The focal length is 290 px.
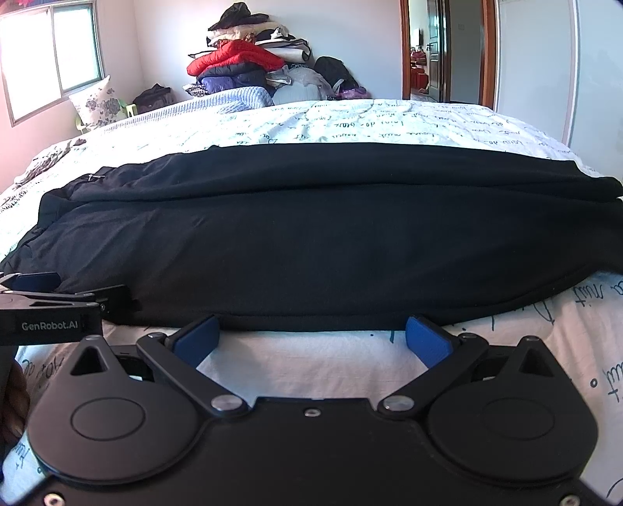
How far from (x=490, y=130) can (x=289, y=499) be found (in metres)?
0.569

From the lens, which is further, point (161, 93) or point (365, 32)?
point (161, 93)

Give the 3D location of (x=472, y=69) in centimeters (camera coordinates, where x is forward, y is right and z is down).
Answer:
(282.2, 206.4, -240.3)

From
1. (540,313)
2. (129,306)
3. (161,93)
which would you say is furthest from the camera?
(161,93)

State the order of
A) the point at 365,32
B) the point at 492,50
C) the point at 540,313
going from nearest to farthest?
the point at 540,313
the point at 492,50
the point at 365,32

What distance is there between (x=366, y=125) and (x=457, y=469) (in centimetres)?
49.2

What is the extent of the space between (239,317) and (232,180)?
166 mm

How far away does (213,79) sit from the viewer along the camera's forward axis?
1.683 m

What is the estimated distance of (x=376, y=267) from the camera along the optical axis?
177 mm

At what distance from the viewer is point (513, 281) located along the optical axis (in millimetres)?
151

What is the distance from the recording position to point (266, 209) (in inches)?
9.61

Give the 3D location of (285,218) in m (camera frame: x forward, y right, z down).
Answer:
(0.229, -0.024, -0.027)

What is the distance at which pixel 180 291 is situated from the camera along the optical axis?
177 mm

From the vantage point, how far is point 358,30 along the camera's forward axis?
191.9 cm

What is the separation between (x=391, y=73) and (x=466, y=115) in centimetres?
210.6

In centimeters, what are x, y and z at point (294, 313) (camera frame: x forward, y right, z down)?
(15.5, -1.1, 3.3)

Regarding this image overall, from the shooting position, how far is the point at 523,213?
0.655ft

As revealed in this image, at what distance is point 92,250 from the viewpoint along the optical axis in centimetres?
22.6

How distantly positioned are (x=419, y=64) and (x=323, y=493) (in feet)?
15.674

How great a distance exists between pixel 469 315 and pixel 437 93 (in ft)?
14.248

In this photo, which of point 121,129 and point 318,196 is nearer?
point 318,196

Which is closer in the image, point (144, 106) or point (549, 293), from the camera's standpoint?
point (549, 293)

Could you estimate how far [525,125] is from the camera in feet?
1.481
